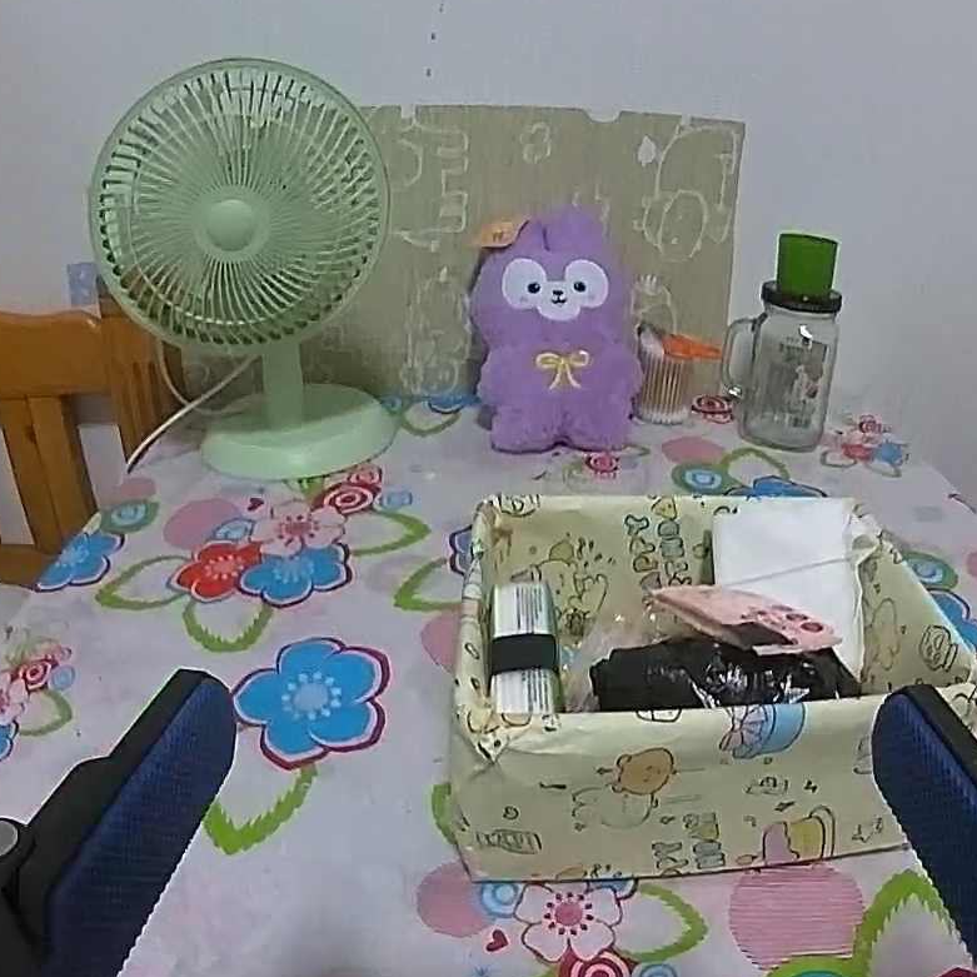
[INFO] the yellow cartoon-print fabric basket at (704, 788) camera depth: 252 mm
[INFO] the purple plush at (552, 298) camera depth: 656 mm
[INFO] the green lid at (802, 252) camera depth: 620 mm
[INFO] width across the purple plush at (552, 298): 126 mm
[INFO] distance the purple plush at (552, 298) to the green lid at (802, 252): 221 mm
